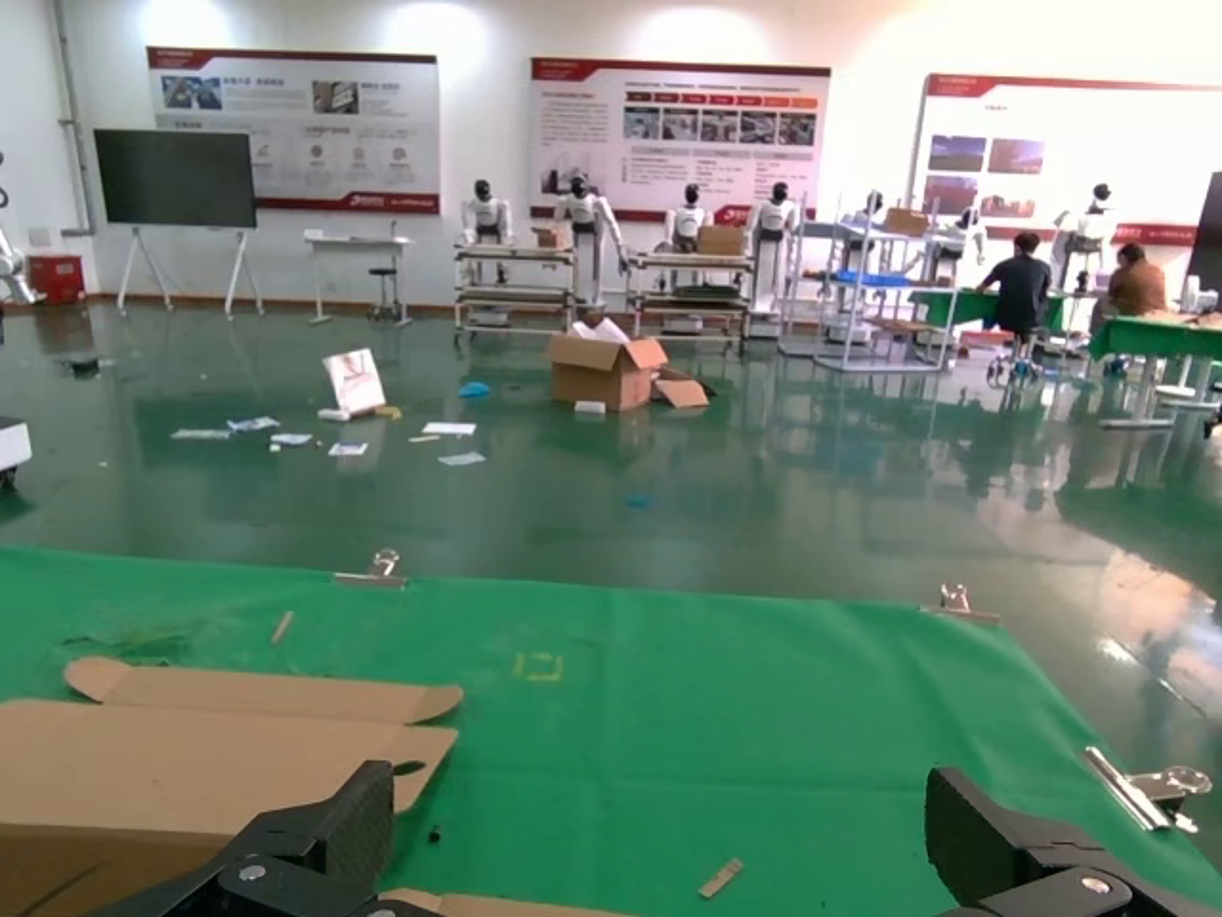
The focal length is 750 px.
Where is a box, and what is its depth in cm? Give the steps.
Position in the image: (592, 371)
Edges: (551, 370), (652, 375)
Apparent size = √((652 - 551)² + (375 - 370)²) = 101 px
Real size ≈ 59.8 cm
Depth = focal length · real size / apparent size = 750 · 59.8 / 101 = 444.1 cm
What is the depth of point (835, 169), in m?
6.600
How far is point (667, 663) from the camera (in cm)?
64.5
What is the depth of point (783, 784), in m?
0.508
